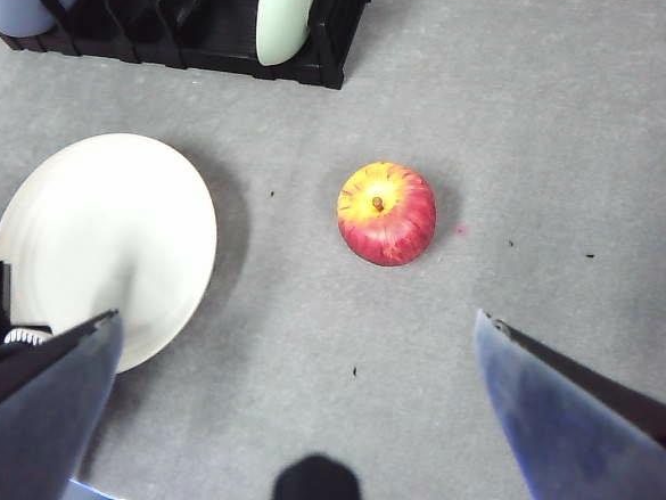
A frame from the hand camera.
The remaining forward travel before the fingers are even with the apple seen at (387,213) is 210 mm.
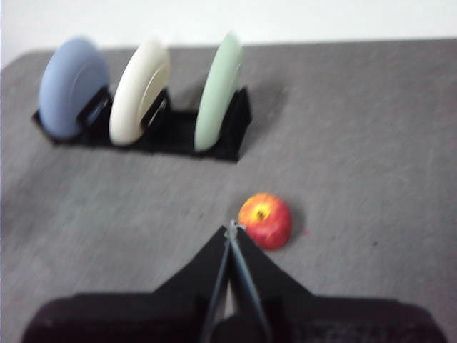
The remaining forward travel before the fingers are even with the apple seen at (266,219) is 239 mm.
